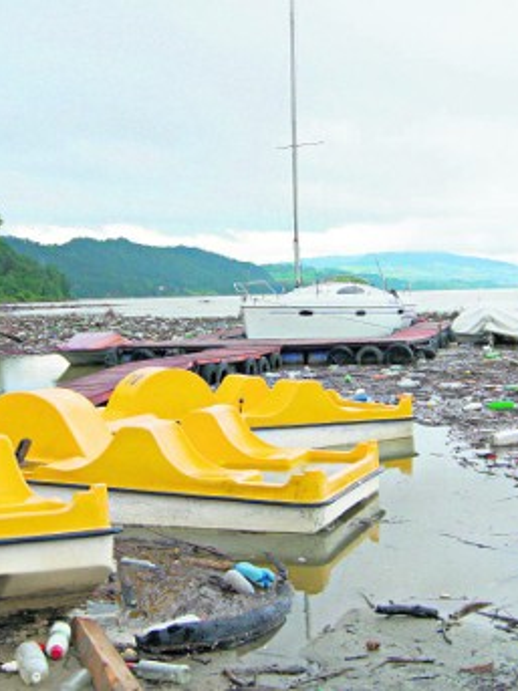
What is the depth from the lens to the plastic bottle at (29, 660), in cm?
466.2
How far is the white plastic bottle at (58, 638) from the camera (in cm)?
493.8
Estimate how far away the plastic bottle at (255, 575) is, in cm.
611.3
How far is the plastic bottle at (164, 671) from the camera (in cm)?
470.7
